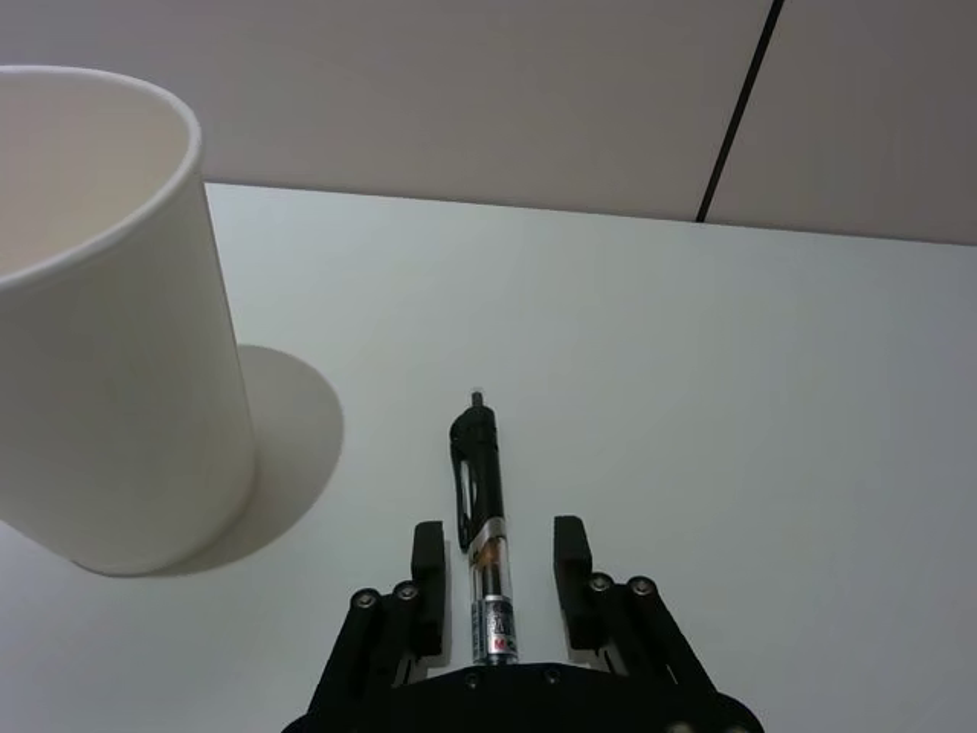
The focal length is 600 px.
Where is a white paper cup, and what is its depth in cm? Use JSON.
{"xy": [92, 338], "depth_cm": 11.3}
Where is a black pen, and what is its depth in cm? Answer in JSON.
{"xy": [484, 489], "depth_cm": 19.9}
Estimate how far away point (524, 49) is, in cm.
26.8
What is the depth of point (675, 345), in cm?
26.8
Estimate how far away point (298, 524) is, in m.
0.205
